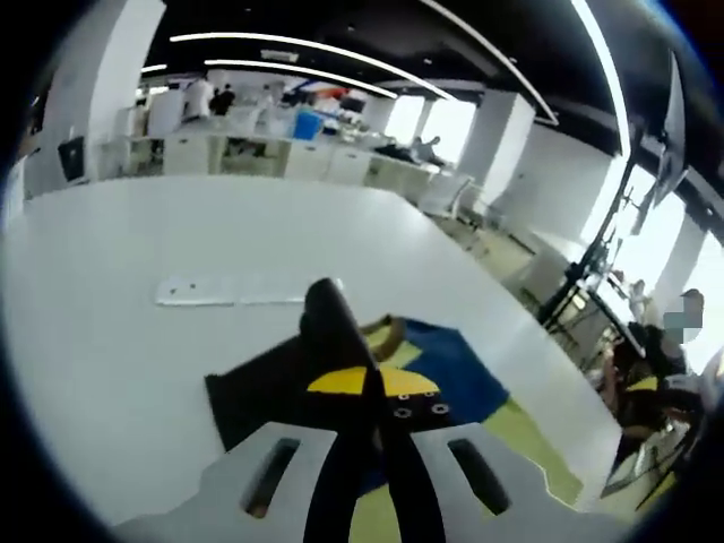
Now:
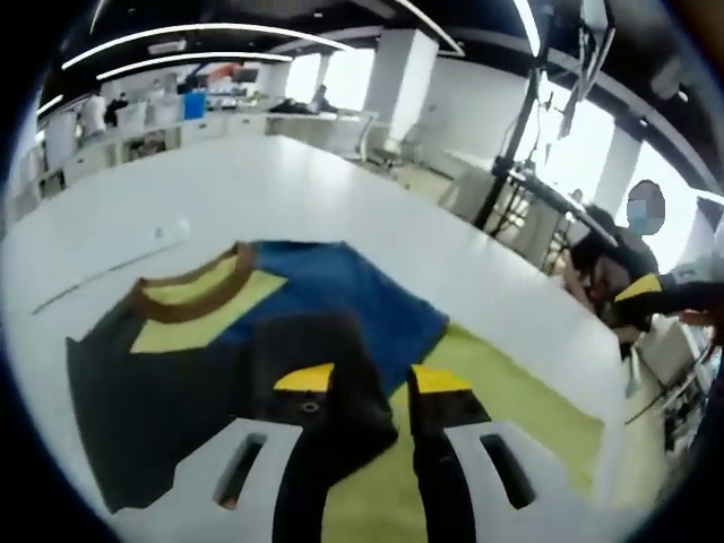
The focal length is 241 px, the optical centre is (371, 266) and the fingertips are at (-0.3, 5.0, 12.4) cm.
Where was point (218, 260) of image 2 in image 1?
[378, 325]
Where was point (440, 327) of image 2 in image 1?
[502, 399]
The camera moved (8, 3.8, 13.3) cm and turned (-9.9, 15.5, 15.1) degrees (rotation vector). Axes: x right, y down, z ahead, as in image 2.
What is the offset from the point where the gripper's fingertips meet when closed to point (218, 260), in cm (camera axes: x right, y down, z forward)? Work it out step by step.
Match in image 1: (378, 325)
Lens distortion: too large to triangulate
Estimated depth ≈ 20.0 cm
Right of the camera ≈ -14.8 cm
Down from the camera ≈ -0.5 cm
Offset = (right, down, depth) − fingertips = (-14.8, -0.5, 20.0) − (-0.3, 5.0, 12.4) = (-14.5, -5.5, 7.6) cm
Between the fingers? no
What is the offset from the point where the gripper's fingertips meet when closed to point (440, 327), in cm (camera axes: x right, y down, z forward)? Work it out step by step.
Match in image 1: (502, 399)
Lens distortion: too large to triangulate
Estimated depth ≈ 19.1 cm
Right of the camera ≈ 5.8 cm
Down from the camera ≈ 5.1 cm
Offset = (right, down, depth) − fingertips = (5.8, 5.1, 19.1) − (-0.3, 5.0, 12.4) = (6.1, 0.1, 6.7) cm
Between the fingers? no
